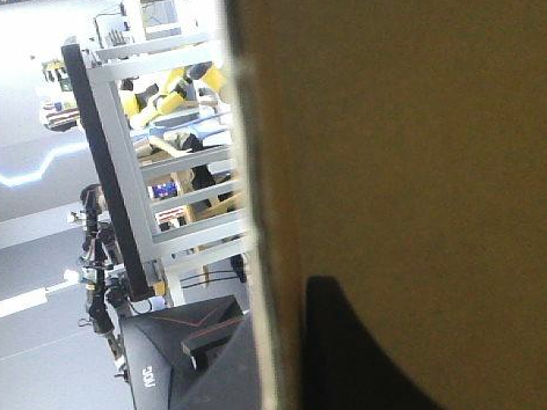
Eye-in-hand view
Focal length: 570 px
Point <73, 349> lies at roughly 318 cm from the camera.
The depth at point <28, 276> is 389 cm.
Between point <158, 244> and point <395, 379>, the one more in the foreground is point <395, 379>.
When point <63, 308> and point <165, 295> are compared by distance to the camera, the closer is point <165, 295>.
